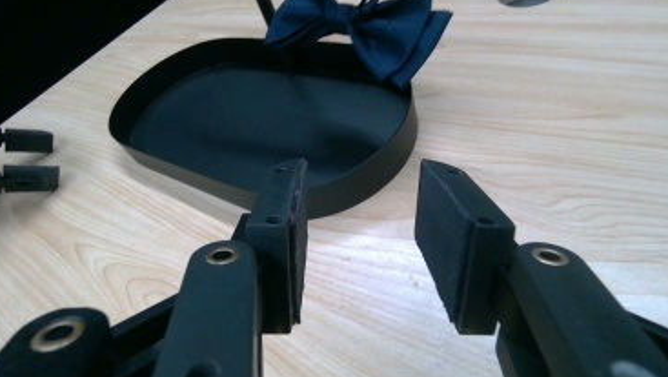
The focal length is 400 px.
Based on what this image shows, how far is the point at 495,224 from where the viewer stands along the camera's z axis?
72mm

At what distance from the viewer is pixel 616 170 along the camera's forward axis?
0.706ft

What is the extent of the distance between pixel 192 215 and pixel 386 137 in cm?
15.1

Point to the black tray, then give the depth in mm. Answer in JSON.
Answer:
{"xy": [264, 115], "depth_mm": 339}

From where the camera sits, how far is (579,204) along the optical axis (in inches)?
8.22

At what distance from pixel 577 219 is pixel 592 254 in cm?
2.0

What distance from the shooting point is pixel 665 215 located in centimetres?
19.3

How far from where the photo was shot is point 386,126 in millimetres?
285

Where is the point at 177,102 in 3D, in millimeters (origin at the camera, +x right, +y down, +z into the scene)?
(-159, -87, 397)

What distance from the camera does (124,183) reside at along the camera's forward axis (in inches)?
13.37

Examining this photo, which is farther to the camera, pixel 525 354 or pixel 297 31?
pixel 297 31

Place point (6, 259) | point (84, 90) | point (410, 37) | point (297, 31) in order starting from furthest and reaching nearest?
point (84, 90) > point (6, 259) > point (297, 31) > point (410, 37)

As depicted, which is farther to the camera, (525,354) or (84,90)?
(84,90)

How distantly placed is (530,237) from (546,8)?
229 mm

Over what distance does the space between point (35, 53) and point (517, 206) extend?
899 mm

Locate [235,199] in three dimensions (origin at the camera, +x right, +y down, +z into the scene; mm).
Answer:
(-67, 7, 269)

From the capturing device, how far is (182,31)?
1.731ft

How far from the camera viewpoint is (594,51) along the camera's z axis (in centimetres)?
27.8
